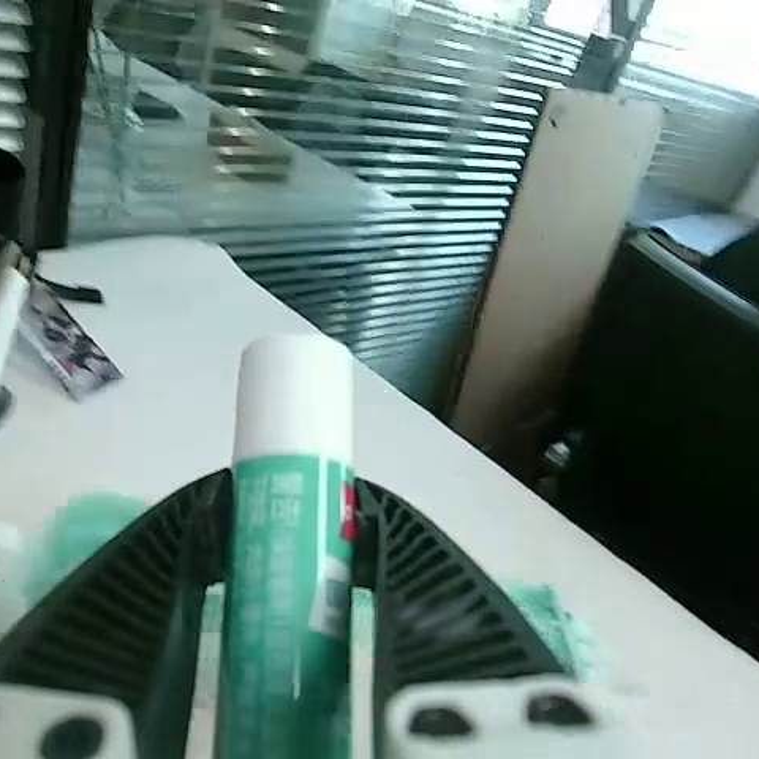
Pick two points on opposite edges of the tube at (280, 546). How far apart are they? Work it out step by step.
Actual span ≈ 2.1 cm
Opposite edges: (229, 545), (351, 548)
Apparent span = √((351 - 229)² + (548 - 545)²) = 122 px
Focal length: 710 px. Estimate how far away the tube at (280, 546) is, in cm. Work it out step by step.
Depth = focal length · actual span / apparent span = 710 · 2.1 / 122 = 12.2 cm
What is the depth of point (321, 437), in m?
0.129
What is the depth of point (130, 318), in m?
0.608
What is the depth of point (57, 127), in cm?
66.2
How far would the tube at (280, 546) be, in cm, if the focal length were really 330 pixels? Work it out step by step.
Depth = focal length · actual span / apparent span = 330 · 2.1 / 122 = 5.7 cm
